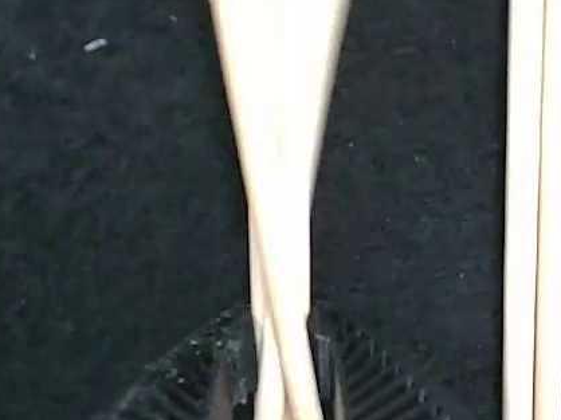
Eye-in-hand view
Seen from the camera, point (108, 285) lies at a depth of 12.0 centimetres.
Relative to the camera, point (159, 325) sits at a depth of 12.1 centimetres.
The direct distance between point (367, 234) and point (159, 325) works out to 4.5 centimetres.
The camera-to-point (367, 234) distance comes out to 11.8 centimetres.
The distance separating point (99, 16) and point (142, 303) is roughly 5.3 centimetres.
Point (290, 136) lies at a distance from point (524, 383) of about 6.9 centimetres.
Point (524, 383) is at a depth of 12.1 centimetres.
